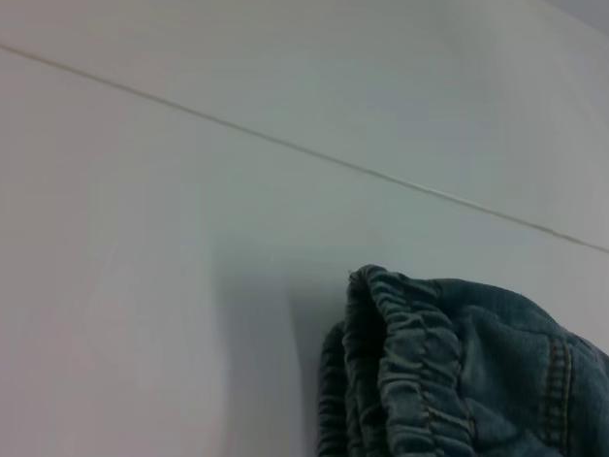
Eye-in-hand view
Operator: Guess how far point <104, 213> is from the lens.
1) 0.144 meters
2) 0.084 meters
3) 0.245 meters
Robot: 3
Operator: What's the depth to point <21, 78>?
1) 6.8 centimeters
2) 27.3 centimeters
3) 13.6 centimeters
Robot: 2
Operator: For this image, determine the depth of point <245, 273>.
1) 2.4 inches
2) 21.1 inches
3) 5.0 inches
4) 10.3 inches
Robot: 4
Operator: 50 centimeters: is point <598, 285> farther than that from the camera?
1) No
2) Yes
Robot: 1
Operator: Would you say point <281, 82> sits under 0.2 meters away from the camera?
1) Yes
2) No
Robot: 2
